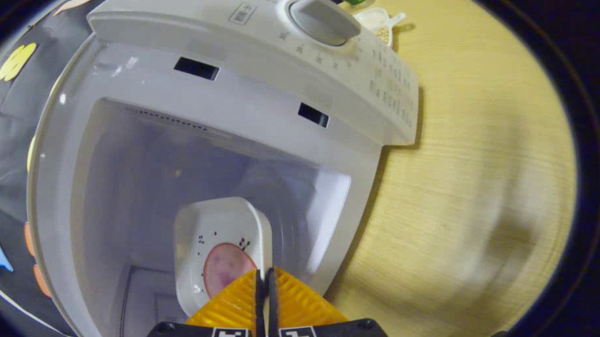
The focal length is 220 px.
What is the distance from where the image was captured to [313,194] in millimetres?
244

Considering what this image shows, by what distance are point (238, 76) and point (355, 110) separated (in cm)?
9.8

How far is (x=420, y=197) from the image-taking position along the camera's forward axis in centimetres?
19.8

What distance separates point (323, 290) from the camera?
0.726 feet

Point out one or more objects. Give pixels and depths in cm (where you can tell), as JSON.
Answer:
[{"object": "white plate", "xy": [219, 235], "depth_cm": 15.8}, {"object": "big knob", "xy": [321, 13]}, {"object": "small white dish", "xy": [379, 16]}]

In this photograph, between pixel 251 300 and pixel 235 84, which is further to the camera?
pixel 235 84

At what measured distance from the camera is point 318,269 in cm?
20.6

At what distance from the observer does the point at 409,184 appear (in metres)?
0.214

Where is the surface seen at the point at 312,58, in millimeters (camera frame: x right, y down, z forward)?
(12, -82, 120)

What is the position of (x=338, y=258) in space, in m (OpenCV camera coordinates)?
(0.049, 0.116, 0.219)

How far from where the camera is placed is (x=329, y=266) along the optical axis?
0.214m

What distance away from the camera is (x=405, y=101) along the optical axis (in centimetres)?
18.2

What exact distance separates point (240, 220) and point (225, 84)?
0.120m

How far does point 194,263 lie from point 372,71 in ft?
0.830

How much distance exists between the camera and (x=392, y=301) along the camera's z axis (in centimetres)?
16.8

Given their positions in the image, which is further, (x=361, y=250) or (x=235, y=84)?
(x=361, y=250)

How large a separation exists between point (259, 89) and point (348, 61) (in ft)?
0.238

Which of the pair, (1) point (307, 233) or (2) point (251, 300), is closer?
(2) point (251, 300)
